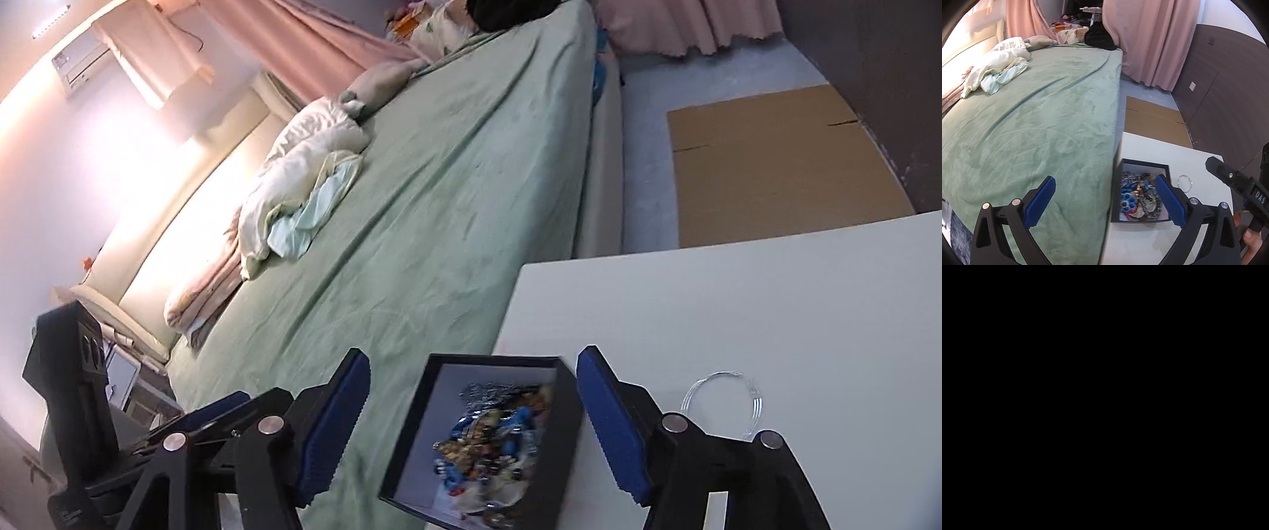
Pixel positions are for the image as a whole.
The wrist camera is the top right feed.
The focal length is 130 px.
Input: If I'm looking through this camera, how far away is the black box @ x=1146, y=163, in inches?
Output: 9.4
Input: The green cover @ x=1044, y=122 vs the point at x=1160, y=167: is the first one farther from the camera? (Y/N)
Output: Y
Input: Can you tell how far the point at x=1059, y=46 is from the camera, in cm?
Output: 108.5
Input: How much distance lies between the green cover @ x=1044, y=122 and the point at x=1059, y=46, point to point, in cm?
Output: 130.5
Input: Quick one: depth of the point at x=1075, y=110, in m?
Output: 0.398
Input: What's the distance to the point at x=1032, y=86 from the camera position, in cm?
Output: 48.0
